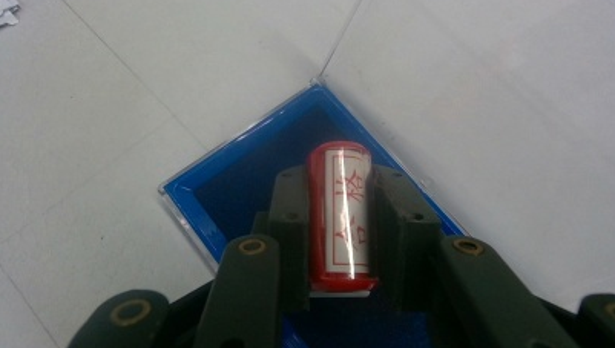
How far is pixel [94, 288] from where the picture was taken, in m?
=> 0.13 m, roughly.
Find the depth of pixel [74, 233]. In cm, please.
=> I'd say 14 cm.
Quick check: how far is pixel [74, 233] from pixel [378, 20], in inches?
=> Close to 7 in.
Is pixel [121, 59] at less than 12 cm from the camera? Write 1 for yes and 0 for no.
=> 0
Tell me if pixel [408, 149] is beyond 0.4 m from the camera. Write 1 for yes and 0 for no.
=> 0
